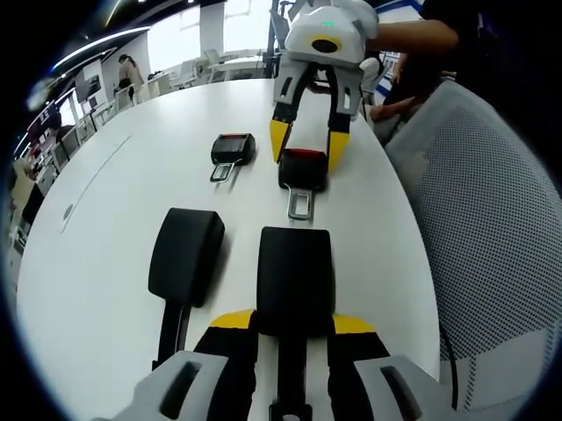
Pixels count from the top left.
In camera coordinates, the spot at (357, 183) has a depth of 20.6 cm.
The spot at (307, 137) appears at a camera distance of 25.9 cm.
The distance from the camera to the spot at (385, 288) is 13.6 cm.
In camera coordinates, the spot at (443, 244) has a depth of 16.7 cm.
From where the picture was taken, the spot at (172, 158) is about 22.1 cm away.
